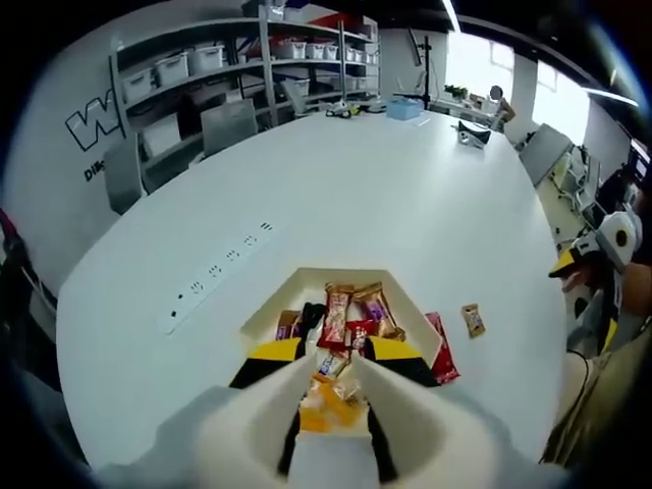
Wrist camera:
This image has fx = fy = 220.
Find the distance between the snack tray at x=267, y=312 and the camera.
23.6 cm
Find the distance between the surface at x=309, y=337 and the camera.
23.0 cm
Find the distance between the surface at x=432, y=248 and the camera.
32.7 cm
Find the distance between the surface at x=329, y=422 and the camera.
15.1 cm
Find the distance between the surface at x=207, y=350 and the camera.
21.8 cm
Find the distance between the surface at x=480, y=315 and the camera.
23.4 cm
